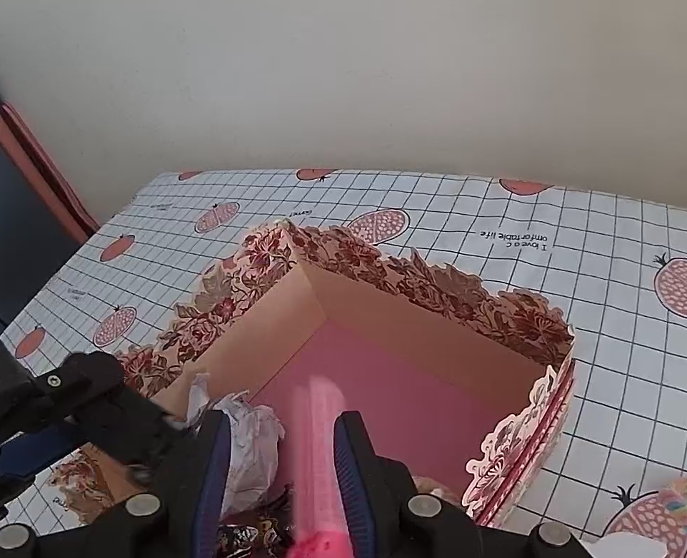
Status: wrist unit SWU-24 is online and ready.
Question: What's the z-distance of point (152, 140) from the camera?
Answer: Point (152, 140) sits about 84.1cm away.

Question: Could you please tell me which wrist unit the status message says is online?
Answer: The status message says that wrist unit SWU-24 is online.

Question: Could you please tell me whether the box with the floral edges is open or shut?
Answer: The box is open at the top.

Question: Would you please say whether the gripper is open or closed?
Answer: The gripper's fingers are apart, so it is open.

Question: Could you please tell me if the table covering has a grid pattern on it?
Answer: Yes, it does.

